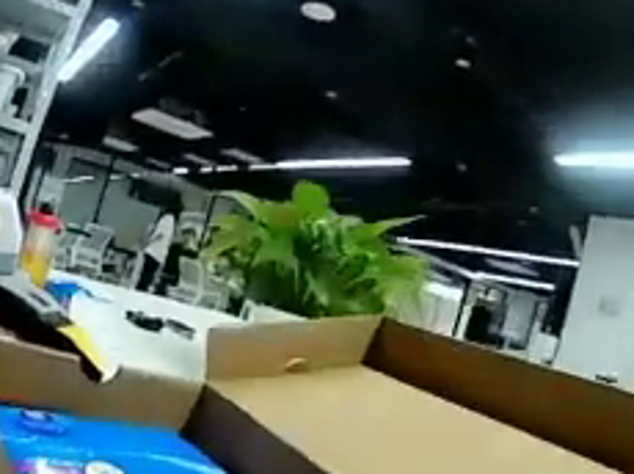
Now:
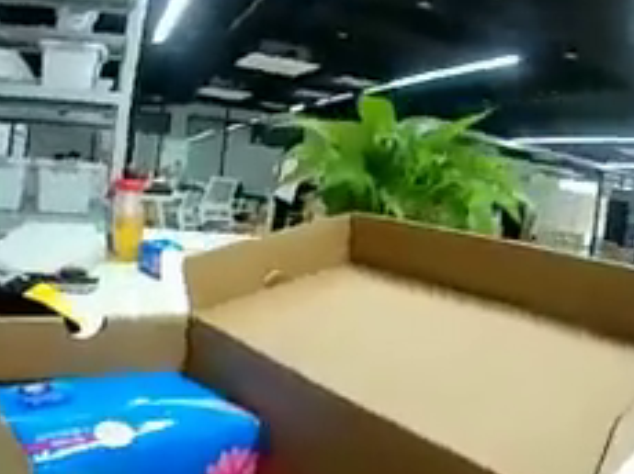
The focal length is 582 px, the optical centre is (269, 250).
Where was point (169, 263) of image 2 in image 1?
[89, 310]
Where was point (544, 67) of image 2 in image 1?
[432, 173]
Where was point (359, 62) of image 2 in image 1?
[251, 137]
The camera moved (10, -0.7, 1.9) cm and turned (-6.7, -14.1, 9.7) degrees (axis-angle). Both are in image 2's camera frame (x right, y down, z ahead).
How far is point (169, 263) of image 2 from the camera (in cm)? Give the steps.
Same point in image 1: (89, 310)
Lens distortion: too large to triangulate
Depth by eye ≈ 102.1 cm
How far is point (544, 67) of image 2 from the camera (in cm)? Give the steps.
Same point in image 1: (432, 173)
Lens distortion: too large to triangulate
Depth by eye ≈ 479.6 cm
